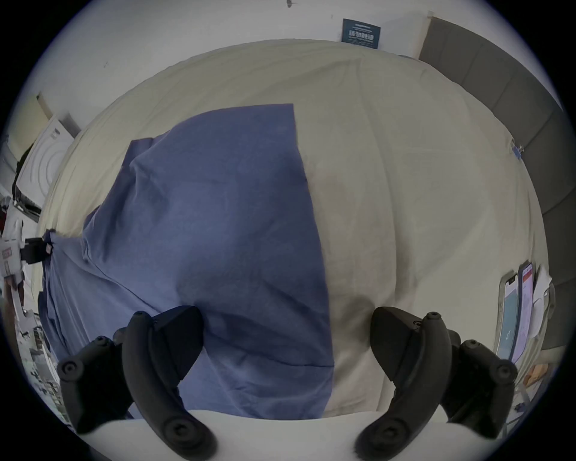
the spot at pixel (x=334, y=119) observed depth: 12.4 cm
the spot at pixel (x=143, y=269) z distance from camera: 10.0 cm
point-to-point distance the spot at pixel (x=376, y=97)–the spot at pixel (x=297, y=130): 12.3 cm
